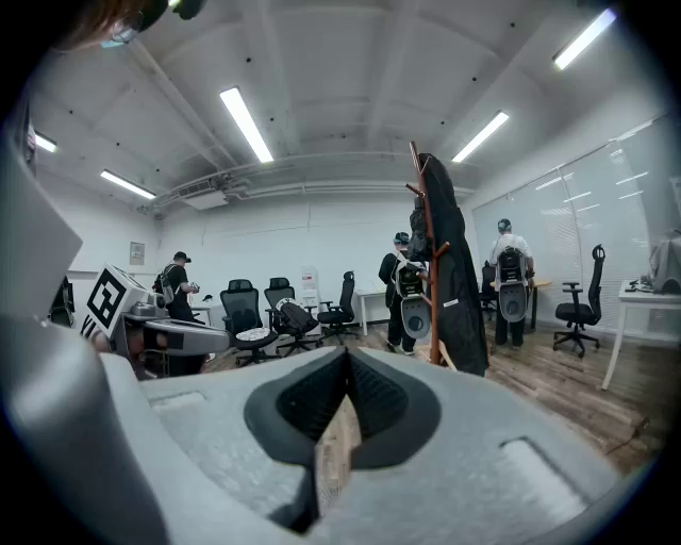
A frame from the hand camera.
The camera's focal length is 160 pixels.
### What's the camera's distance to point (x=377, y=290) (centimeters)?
315 cm

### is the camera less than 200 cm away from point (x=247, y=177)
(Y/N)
N

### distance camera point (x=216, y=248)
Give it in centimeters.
320 cm

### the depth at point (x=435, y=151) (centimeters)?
295 cm

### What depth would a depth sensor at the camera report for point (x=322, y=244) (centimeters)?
331 cm

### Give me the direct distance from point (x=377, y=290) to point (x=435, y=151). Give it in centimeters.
345 cm

